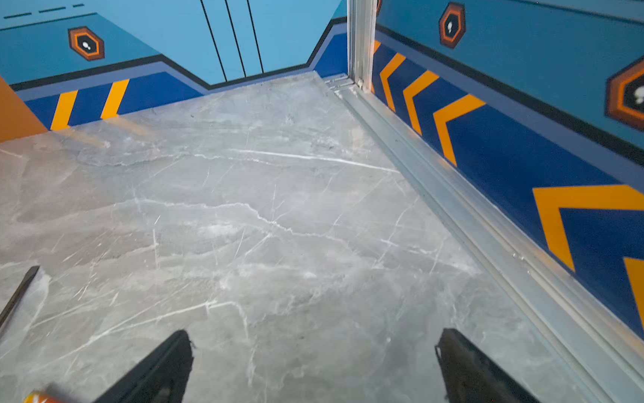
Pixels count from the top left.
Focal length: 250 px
- the spot at pixel x=348, y=383 distance to camera: 16.7 cm.
- measured depth of the spot at pixel x=246, y=383: 17.0 cm.
- the spot at pixel x=294, y=361 range from camera: 17.7 cm.
- the spot at pixel x=508, y=178 camera depth: 28.8 cm.
- the spot at pixel x=185, y=276 depth: 22.6 cm.
- range to the spot at pixel x=41, y=152: 38.9 cm.
